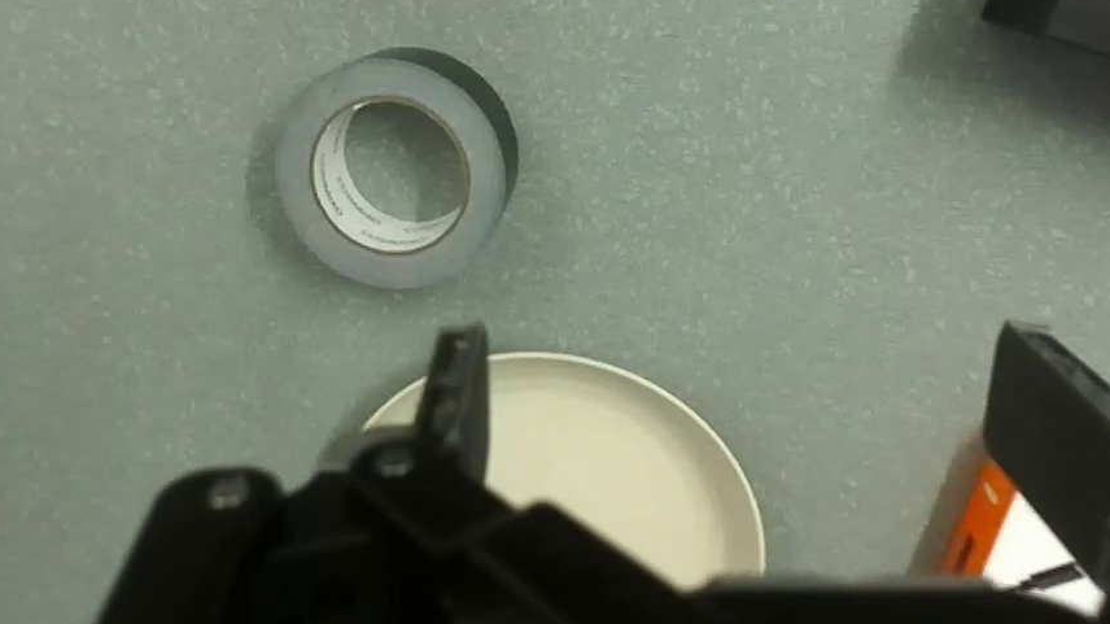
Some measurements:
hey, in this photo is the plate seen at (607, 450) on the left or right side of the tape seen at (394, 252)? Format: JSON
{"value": "right"}
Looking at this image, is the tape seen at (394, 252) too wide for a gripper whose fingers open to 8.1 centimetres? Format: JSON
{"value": true}
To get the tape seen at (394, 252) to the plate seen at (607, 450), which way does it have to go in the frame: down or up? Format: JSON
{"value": "down"}
